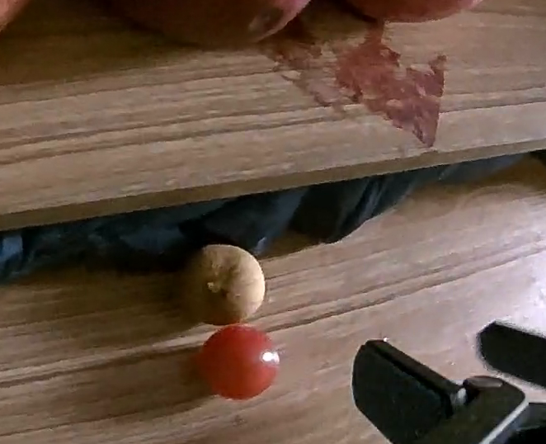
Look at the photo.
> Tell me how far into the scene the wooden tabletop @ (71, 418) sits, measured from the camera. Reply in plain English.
It's 7.0 inches away.
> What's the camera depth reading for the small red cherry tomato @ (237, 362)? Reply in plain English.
Approximately 7.4 inches.
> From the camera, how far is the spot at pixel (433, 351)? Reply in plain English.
9.3 inches from the camera.
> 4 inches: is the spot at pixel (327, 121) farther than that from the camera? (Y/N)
Y
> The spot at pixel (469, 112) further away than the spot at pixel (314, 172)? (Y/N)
Y
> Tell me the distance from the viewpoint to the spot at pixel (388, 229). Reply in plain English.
9.8 inches.
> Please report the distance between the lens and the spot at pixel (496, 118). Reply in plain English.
It's 8.0 inches away.
